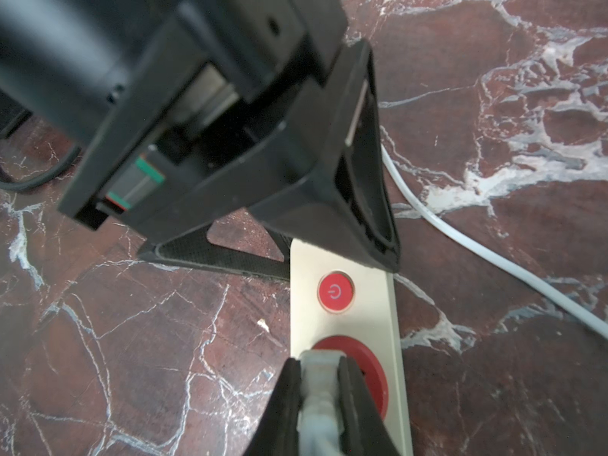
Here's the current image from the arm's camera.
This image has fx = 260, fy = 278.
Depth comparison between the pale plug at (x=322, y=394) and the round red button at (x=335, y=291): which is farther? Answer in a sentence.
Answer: Of the pale plug at (x=322, y=394) and the round red button at (x=335, y=291), the camera is farther from the round red button.
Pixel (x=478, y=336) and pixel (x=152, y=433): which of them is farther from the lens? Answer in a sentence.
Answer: From the camera's viewpoint, the farther of pixel (x=478, y=336) and pixel (x=152, y=433) is pixel (x=152, y=433).
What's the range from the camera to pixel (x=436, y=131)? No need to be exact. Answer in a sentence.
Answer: Seen from the camera, pixel (x=436, y=131) lies at a depth of 0.15 m.
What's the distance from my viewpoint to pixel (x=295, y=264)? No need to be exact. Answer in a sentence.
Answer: The depth of pixel (x=295, y=264) is 0.12 m.
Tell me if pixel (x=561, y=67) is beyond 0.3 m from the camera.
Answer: no
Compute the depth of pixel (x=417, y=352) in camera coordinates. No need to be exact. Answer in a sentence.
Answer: Pixel (x=417, y=352) sits 0.13 m from the camera.
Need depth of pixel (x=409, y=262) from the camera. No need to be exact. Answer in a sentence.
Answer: Pixel (x=409, y=262) sits 0.14 m from the camera.
